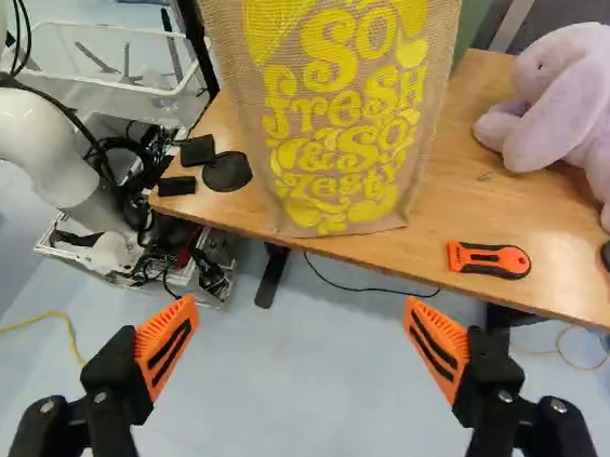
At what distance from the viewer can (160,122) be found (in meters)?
0.654

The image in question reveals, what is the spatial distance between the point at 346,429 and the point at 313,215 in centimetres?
84.1

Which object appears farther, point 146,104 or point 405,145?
point 146,104

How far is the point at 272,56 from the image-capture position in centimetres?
20.7

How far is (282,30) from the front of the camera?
194 millimetres

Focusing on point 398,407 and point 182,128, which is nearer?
point 182,128

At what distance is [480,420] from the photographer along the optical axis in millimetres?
92

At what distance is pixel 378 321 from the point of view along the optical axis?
988mm

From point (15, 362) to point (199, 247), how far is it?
38.58 inches

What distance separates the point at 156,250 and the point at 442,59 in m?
0.759

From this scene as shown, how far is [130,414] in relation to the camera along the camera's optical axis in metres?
0.103

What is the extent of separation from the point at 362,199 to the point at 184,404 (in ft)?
3.170

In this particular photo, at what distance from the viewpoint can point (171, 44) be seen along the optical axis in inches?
27.59

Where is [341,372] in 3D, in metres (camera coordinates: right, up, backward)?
(0.130, -0.519, -0.898)

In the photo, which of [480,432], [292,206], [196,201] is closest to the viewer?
[480,432]

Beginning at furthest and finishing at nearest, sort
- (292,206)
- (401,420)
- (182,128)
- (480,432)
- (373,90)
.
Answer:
(401,420)
(182,128)
(292,206)
(373,90)
(480,432)

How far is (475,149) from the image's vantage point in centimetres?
47.8

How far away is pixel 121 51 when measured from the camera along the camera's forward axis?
2.365 ft

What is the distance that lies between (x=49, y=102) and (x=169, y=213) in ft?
0.911

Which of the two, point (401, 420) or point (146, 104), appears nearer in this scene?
point (146, 104)

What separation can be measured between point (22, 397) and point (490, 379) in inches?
57.65

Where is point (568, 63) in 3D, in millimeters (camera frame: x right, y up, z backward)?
(346, 217, -350)

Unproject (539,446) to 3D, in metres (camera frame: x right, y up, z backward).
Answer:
(0.093, -0.087, -0.095)
